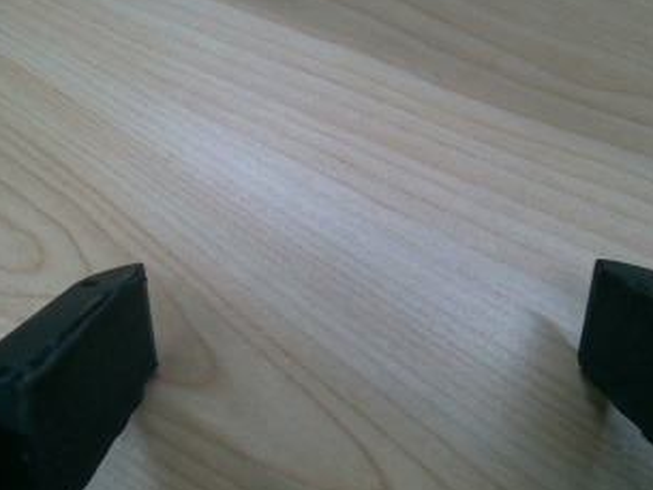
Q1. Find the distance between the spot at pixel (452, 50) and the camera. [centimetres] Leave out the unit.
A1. 14.3

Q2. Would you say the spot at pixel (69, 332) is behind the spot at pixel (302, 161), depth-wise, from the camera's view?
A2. No.

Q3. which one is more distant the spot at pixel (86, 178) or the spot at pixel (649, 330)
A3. spot at pixel (86, 178)

